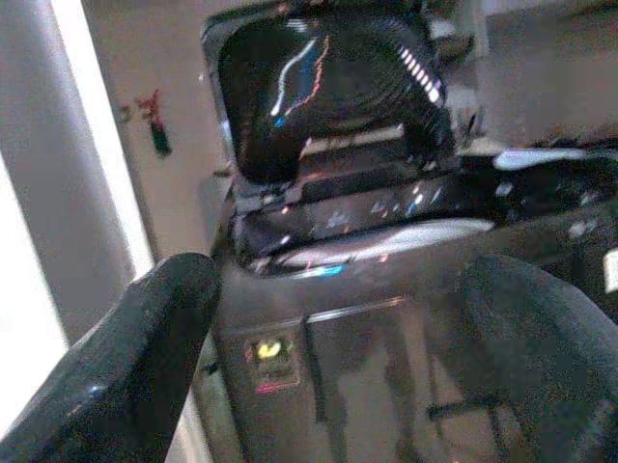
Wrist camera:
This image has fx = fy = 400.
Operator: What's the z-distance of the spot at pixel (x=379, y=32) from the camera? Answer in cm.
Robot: 79.6
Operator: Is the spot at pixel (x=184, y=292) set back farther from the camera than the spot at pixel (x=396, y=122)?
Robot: no
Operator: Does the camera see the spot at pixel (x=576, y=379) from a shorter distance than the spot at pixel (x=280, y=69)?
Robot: yes
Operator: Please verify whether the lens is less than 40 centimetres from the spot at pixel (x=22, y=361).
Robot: yes
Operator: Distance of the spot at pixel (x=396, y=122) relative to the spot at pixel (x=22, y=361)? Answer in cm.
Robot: 73.4
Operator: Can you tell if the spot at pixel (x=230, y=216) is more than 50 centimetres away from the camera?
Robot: yes
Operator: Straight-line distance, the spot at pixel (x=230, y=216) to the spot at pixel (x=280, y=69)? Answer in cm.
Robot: 30.9
